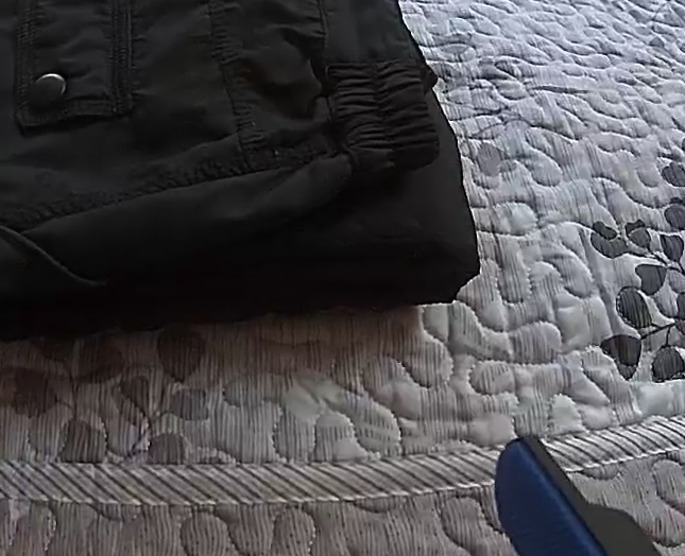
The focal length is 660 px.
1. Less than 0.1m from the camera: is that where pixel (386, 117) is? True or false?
false
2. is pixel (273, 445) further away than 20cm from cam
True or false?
true
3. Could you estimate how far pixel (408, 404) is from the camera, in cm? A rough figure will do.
About 27cm.
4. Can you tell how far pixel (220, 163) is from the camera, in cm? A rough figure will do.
I'd estimate 23cm.
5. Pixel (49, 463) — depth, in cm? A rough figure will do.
That's 24cm.
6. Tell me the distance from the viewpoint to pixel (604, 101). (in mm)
Roughly 368mm.
